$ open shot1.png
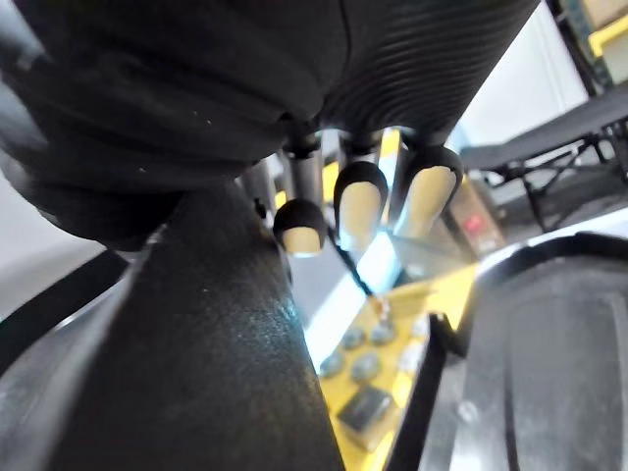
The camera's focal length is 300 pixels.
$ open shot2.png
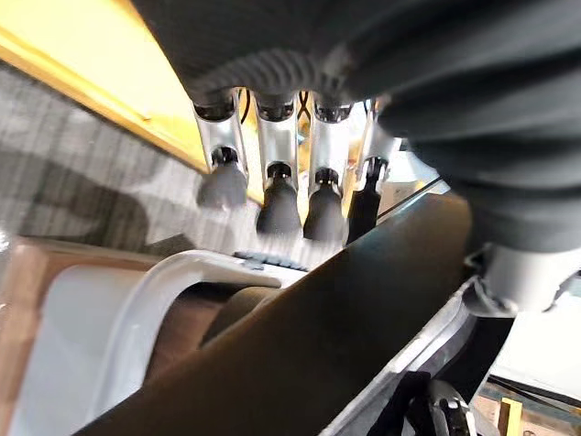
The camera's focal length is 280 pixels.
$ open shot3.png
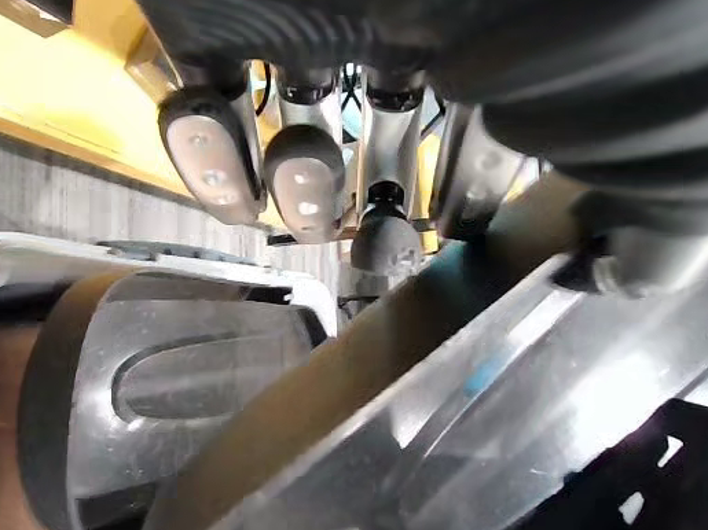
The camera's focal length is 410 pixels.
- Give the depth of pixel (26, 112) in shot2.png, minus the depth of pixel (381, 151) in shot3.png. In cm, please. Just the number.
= 37.4
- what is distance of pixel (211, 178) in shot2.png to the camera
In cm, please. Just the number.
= 13.1
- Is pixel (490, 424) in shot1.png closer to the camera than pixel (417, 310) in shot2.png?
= No
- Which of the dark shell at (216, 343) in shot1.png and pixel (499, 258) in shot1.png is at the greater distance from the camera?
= pixel (499, 258) in shot1.png
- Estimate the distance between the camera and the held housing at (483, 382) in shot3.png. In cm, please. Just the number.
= 12.2
